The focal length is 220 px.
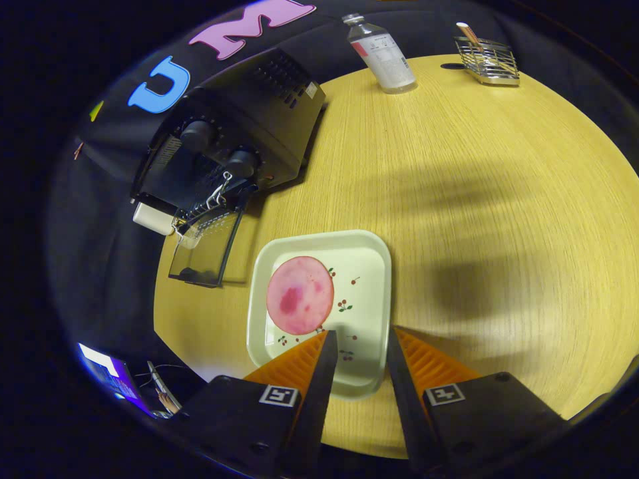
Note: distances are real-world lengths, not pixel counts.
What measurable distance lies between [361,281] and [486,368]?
0.427ft

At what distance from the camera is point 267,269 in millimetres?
244

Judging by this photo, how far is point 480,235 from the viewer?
0.128m

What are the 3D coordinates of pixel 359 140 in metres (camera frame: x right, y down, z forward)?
(0.045, -0.147, 0.250)

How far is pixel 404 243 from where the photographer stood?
16.5 centimetres

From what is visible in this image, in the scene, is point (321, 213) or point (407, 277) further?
point (321, 213)

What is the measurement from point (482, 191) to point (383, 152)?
0.121 metres

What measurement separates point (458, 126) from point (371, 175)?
12.1 cm

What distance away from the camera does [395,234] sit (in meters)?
0.174

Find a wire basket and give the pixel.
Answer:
(488,61)

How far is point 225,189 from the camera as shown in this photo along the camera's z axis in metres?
0.271

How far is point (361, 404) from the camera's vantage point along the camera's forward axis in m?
0.131

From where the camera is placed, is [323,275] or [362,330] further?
[323,275]

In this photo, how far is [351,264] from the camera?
187 mm

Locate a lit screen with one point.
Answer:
(112, 373)

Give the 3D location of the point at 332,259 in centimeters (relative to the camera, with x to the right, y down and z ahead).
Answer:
(1.2, 2.2, 20.1)

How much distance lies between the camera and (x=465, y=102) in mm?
173

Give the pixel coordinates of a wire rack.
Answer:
[208, 209]

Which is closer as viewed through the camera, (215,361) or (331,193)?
(331,193)

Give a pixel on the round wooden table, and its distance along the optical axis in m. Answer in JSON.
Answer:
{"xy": [494, 219], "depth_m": 0.124}

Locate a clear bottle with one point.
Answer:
[383, 54]

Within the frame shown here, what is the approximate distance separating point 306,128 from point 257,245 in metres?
0.199

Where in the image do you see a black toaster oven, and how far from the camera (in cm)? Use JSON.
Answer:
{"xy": [241, 126], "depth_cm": 18.0}
